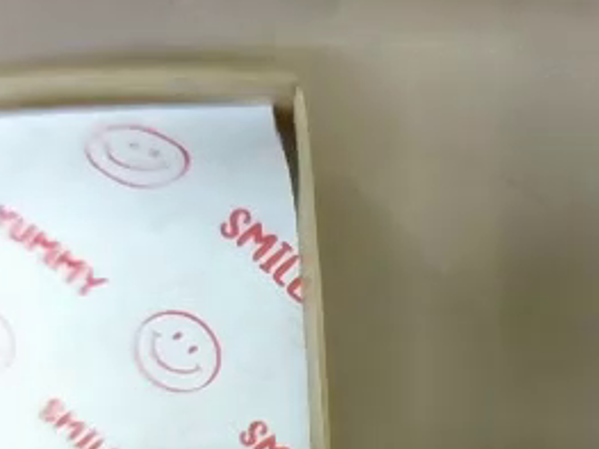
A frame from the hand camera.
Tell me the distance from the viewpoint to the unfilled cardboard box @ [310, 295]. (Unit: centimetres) approximately 14.6cm
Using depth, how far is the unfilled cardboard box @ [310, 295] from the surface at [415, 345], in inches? approximately 1.2in
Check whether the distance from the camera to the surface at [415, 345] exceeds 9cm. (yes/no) yes
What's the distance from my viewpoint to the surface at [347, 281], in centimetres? approximately 16.1cm
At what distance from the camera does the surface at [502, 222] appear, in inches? approximately 6.1in
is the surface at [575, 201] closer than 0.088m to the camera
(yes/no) no
